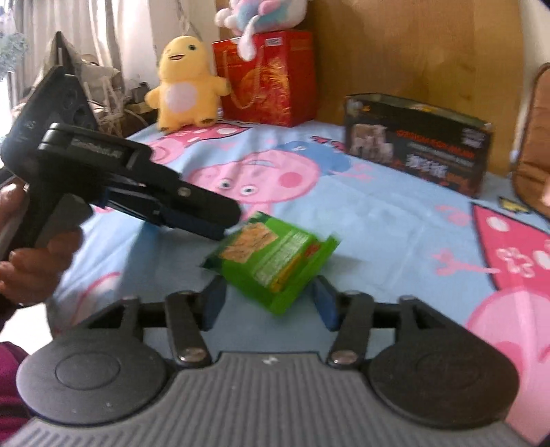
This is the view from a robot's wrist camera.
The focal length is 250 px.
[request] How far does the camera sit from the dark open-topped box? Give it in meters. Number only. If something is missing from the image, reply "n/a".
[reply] 0.253
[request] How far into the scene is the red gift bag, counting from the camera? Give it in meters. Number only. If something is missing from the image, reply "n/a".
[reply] 0.428
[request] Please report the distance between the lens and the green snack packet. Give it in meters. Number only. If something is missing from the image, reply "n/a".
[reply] 0.158
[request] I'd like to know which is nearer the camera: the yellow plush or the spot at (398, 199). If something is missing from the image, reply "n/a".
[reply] spot at (398, 199)
